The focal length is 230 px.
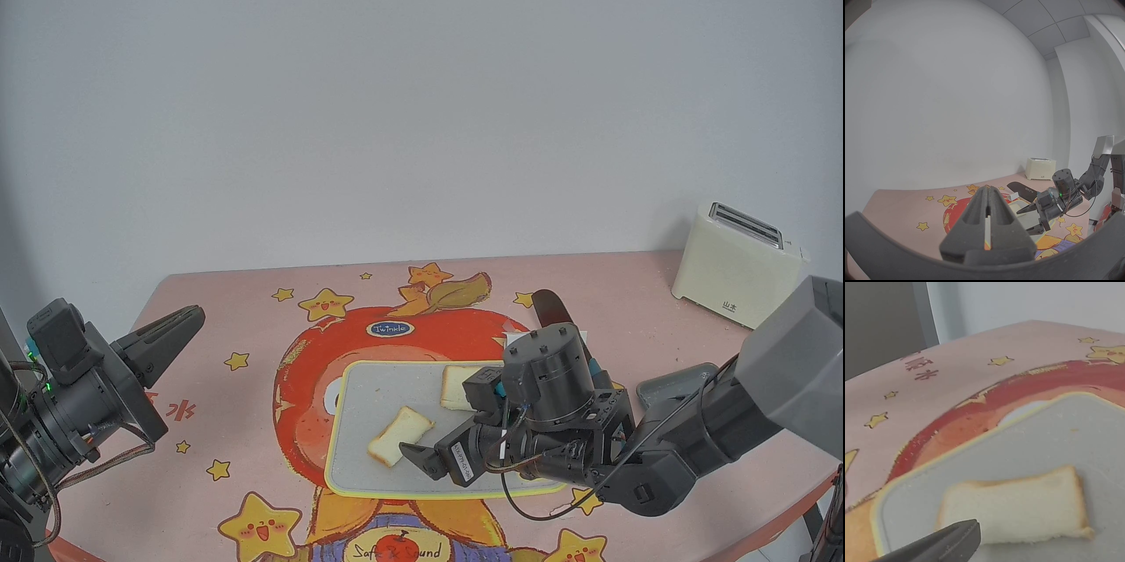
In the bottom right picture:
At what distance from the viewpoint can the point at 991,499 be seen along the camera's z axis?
124mm

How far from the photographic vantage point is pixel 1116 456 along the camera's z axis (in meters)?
0.129

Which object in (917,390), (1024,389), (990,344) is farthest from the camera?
(990,344)

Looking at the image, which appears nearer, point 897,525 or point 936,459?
point 897,525

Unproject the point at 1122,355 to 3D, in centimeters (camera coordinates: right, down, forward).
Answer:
(18.7, -9.8, 27.3)

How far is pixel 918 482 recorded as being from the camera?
0.165 metres

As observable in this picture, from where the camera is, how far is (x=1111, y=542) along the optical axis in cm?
8.8

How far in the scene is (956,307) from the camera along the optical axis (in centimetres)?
97.6

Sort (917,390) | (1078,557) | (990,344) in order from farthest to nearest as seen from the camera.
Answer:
(990,344)
(917,390)
(1078,557)

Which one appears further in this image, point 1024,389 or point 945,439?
point 1024,389

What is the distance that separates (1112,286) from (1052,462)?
38.9 centimetres

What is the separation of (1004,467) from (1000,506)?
37mm

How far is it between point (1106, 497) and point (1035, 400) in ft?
0.427

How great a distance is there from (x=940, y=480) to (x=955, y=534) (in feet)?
0.230

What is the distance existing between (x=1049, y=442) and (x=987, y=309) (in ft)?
2.375

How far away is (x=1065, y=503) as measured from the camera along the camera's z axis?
0.107 meters

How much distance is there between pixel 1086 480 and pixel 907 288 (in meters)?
0.852

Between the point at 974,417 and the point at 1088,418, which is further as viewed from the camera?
the point at 974,417

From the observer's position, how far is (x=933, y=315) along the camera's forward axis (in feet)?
4.210

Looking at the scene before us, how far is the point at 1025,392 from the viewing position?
0.785 feet

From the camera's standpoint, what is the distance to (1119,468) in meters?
0.121

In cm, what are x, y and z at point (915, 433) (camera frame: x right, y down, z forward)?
(-6.5, 1.0, 22.4)

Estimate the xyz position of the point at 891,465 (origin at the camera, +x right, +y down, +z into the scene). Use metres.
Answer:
(-0.077, 0.034, 0.194)
